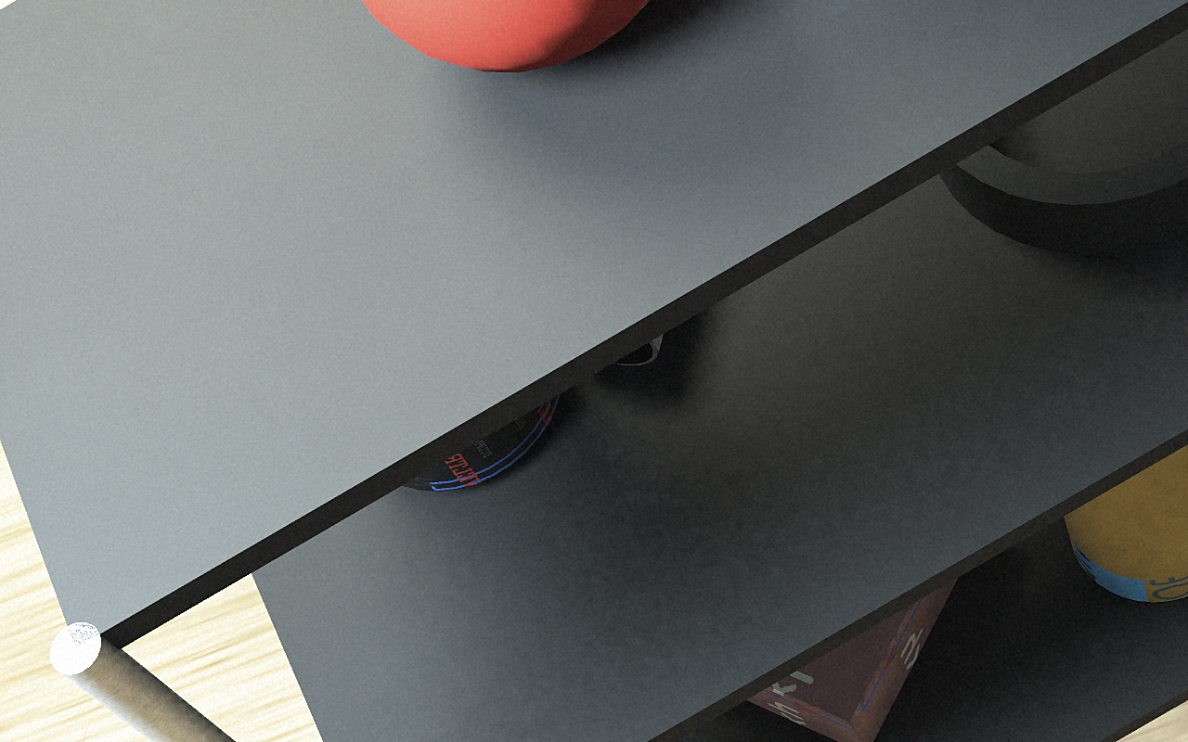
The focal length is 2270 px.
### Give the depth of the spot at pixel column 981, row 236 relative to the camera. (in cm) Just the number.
60.0

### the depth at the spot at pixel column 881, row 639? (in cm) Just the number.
69.8

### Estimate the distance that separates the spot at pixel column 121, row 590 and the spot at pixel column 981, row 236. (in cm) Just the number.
26.8

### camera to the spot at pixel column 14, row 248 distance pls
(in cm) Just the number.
47.8

